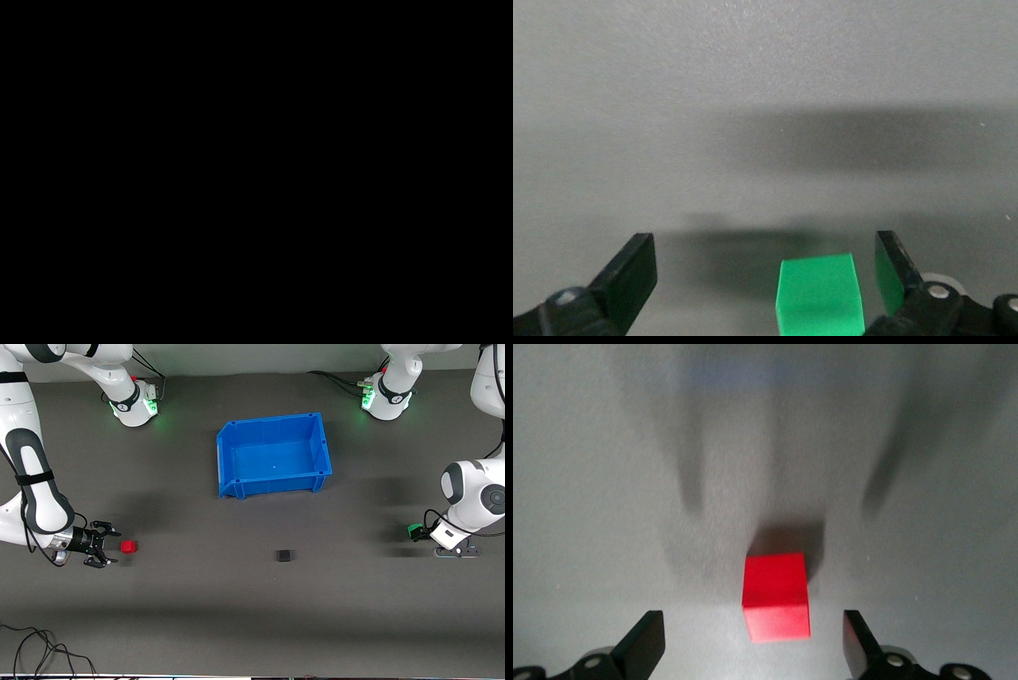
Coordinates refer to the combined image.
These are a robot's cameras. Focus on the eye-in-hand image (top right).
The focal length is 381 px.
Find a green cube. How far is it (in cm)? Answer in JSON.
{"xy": [818, 298], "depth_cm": 15.3}
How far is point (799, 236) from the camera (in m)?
0.18
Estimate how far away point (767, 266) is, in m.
0.18
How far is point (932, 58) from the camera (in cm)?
16.4
